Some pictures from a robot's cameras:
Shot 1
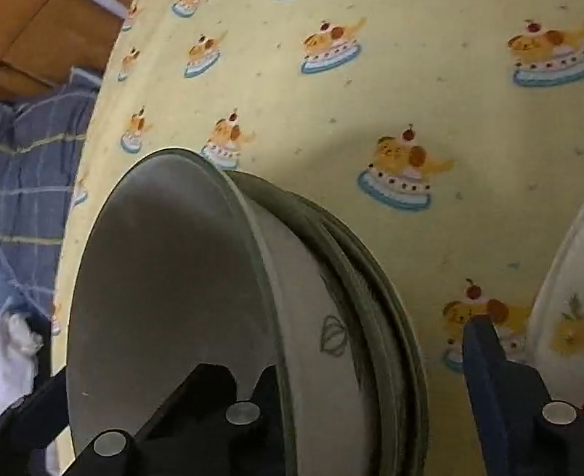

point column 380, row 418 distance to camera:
8.8 centimetres.
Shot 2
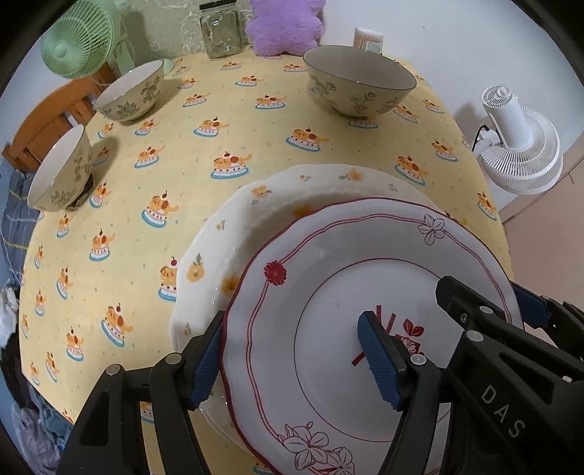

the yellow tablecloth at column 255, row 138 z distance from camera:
21.2 centimetres.
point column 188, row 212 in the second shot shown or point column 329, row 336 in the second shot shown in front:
Point column 329, row 336 in the second shot shown.
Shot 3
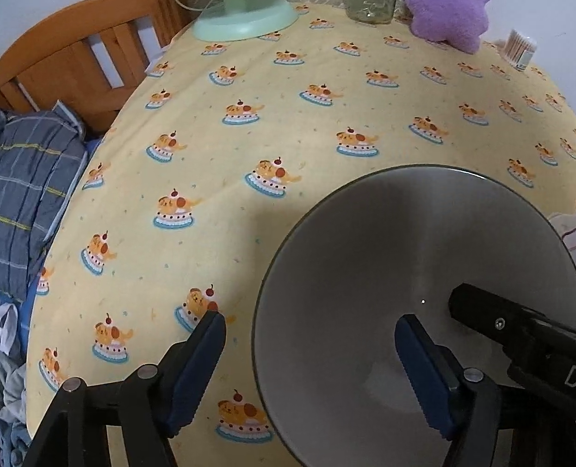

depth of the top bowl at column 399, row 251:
12.4 centimetres.
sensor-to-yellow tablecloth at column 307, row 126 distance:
24.9 centimetres.
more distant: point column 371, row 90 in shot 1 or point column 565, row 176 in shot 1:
Point column 371, row 90 in shot 1.
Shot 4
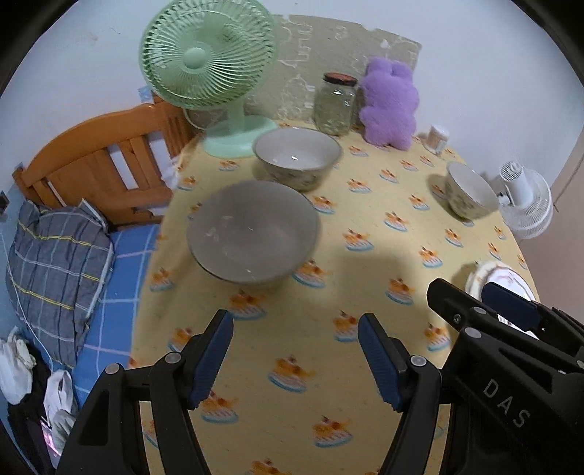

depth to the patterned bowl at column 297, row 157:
33.9 centimetres.
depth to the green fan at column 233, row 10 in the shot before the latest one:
33.9 centimetres.
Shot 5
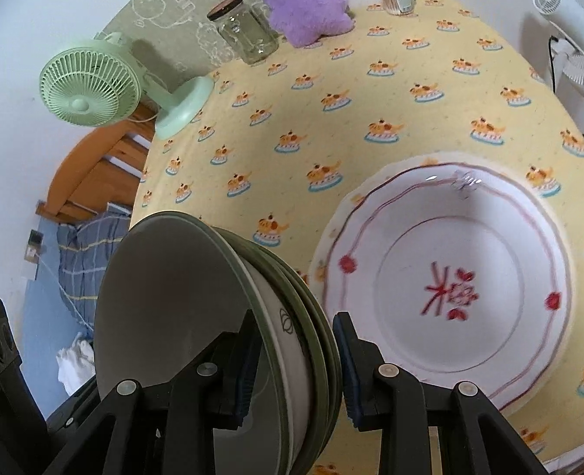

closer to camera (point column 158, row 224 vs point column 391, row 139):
Point column 158, row 224.
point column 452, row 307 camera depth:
16.0 centimetres.
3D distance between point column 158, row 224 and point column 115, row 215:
106.8 centimetres.
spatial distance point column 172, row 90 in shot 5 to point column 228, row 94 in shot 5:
26.0 centimetres.
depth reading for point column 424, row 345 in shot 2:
11.7 centimetres.
